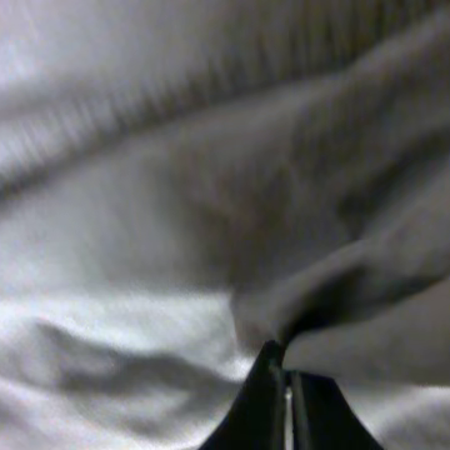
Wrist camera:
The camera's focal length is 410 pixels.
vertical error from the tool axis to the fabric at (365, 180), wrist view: Up by 0.031 m.
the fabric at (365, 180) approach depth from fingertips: 0.049 m.
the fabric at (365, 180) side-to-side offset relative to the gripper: Right by 0.025 m.
